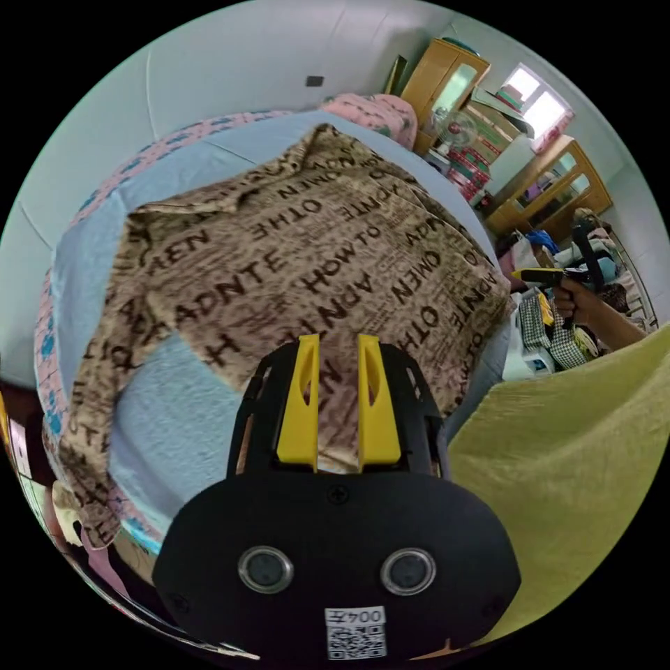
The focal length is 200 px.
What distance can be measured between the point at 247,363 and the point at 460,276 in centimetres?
47.5

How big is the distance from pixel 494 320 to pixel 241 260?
0.55 metres

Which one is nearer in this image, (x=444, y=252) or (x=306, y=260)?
(x=306, y=260)

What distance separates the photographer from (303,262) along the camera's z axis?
32.8cm

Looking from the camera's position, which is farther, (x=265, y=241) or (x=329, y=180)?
(x=329, y=180)

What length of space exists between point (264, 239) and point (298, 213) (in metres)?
0.10

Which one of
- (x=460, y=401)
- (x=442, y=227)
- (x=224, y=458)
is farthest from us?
(x=442, y=227)

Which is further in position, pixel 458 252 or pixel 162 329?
pixel 458 252

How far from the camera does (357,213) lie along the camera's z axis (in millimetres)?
394

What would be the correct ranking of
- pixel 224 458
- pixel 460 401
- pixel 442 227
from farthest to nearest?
pixel 442 227
pixel 460 401
pixel 224 458

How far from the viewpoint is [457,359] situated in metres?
0.36

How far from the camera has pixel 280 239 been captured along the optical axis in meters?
0.33

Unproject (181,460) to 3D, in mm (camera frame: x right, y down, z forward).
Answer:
(-235, 182, 207)

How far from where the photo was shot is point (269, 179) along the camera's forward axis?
36.0cm

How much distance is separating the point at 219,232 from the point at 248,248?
0.08 m

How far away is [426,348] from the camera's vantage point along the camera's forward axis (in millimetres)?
344

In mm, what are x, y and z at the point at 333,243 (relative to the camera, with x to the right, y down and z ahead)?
(-6, -186, 354)

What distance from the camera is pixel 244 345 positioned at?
245mm

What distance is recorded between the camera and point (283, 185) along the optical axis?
371 mm

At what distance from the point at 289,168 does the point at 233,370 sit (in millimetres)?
491

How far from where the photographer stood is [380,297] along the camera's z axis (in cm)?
34.8

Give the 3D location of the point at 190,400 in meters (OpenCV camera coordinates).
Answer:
(-0.217, 0.089, 0.236)

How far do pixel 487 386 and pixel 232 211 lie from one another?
2.209 ft
